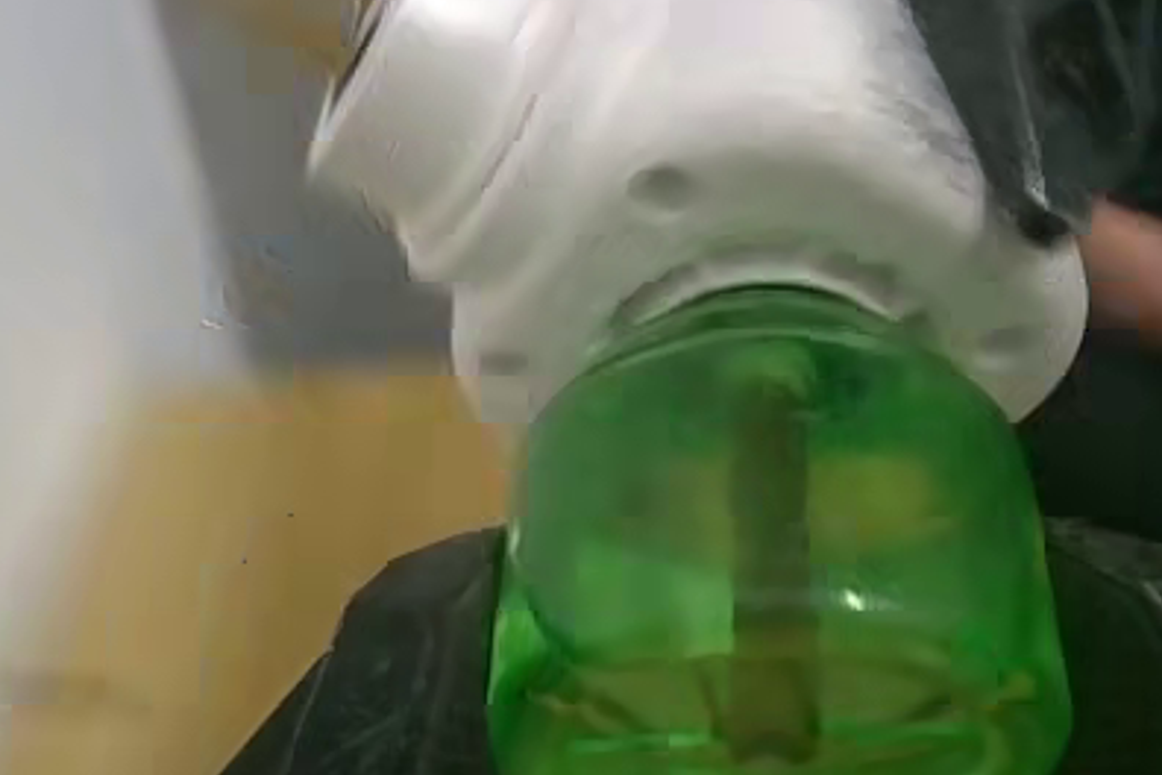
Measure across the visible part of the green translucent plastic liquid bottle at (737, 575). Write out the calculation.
True span: about 3.9 cm
Opposite edges: (503, 575), (1046, 575)
Span in pixels = 1046 - 503 = 543 px
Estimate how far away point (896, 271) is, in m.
0.093
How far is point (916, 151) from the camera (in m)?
0.088
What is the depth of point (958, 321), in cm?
9.6
